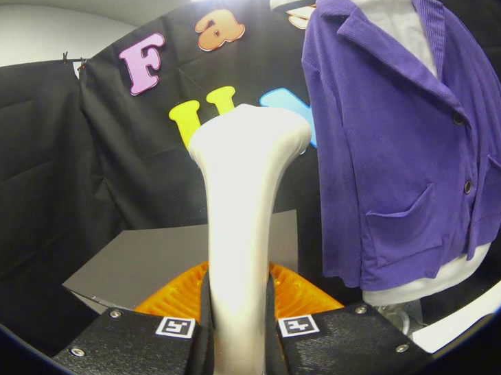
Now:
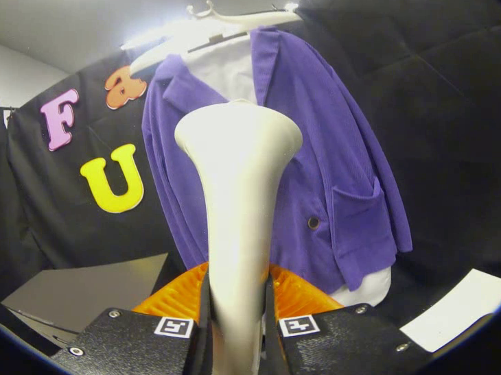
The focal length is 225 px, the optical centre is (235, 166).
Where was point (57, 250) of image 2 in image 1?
[134, 202]
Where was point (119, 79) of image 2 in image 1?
[211, 22]
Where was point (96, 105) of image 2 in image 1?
[186, 48]
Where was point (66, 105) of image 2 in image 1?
[151, 49]
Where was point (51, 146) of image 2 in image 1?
[134, 90]
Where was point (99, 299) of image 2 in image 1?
hidden
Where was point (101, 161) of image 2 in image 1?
[194, 103]
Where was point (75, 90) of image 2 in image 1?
[160, 34]
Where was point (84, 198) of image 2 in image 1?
[173, 143]
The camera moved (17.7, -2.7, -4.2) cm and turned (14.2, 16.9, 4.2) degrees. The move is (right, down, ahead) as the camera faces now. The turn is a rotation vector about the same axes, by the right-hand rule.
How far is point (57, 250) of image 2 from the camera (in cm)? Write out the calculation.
Same point in image 1: (134, 202)
Lens distortion: too large to triangulate
Depth ≈ 80.3 cm
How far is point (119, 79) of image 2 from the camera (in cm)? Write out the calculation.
Same point in image 1: (211, 22)
Lens distortion: too large to triangulate
Depth ≈ 97.5 cm
